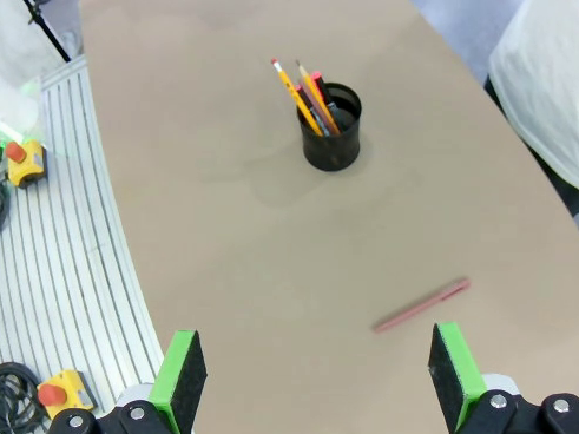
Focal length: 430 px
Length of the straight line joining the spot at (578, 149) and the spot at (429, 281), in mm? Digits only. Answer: 371
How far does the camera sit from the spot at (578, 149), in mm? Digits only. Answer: 603
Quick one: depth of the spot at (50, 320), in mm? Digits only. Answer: 720
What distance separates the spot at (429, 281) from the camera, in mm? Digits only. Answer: 531
